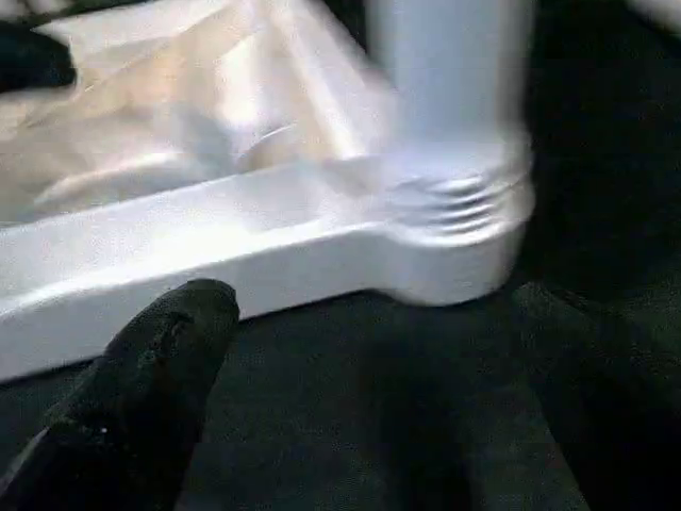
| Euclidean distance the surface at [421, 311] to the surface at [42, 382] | 23.0 centimeters. |
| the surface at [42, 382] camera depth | 24.8 centimeters. |
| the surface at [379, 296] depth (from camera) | 25.7 centimeters. |
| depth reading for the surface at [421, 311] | 24.7 centimeters. |
